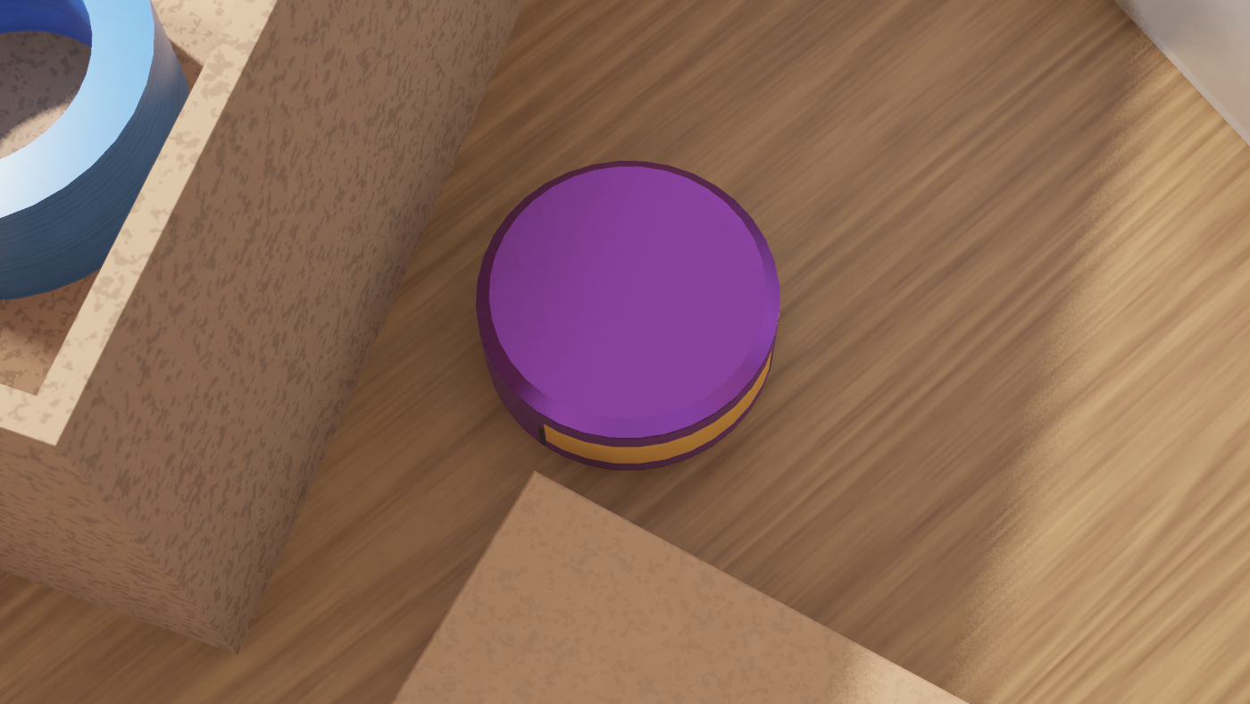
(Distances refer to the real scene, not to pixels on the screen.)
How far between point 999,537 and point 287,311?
0.683ft

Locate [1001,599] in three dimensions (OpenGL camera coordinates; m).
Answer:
(0.104, -0.068, -0.520)

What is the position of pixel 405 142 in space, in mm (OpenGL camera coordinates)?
(-61, 58, -521)

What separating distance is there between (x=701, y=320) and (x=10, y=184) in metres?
0.19

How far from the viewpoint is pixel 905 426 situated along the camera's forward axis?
0.54 meters

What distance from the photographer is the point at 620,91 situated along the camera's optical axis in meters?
0.58

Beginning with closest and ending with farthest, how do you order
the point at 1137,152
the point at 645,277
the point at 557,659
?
the point at 557,659
the point at 645,277
the point at 1137,152

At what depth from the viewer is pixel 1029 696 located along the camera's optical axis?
510 millimetres

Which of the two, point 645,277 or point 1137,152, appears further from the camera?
point 1137,152

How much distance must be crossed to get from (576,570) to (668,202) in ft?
0.35

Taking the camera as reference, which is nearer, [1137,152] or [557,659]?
[557,659]

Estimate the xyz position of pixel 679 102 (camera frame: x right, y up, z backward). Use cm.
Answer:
(1.7, 7.8, -58.3)

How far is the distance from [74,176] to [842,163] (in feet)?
0.74

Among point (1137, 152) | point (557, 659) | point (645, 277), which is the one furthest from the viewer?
point (1137, 152)

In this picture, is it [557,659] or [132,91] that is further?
[132,91]

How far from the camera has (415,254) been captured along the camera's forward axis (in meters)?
0.56

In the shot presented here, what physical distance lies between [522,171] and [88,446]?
0.738 ft

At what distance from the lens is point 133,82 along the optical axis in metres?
0.53

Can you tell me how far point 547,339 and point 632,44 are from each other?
0.12m

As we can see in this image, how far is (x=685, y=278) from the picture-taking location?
521mm

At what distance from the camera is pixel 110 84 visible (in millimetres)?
530

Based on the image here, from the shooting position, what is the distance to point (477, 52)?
0.56m

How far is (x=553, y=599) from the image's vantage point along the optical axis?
19.51 inches
